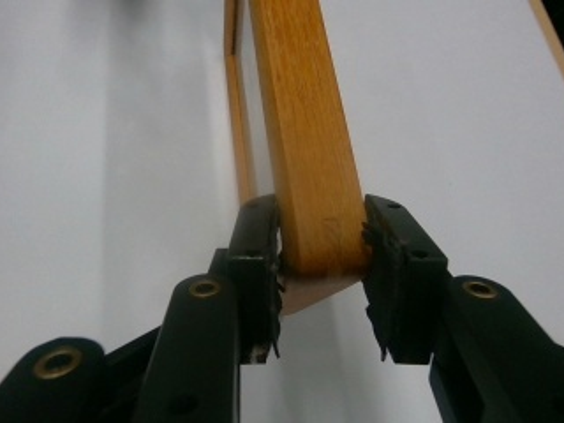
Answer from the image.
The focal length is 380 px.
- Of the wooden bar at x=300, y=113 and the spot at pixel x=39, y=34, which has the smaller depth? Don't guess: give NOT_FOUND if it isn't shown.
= wooden bar at x=300, y=113
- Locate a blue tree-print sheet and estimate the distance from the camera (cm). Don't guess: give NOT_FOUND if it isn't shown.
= NOT_FOUND
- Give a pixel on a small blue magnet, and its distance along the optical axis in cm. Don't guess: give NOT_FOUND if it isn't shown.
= NOT_FOUND
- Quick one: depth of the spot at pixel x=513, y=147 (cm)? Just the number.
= 31.0
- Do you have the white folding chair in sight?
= No.
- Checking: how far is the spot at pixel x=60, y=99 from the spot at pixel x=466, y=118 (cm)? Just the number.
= 28.4
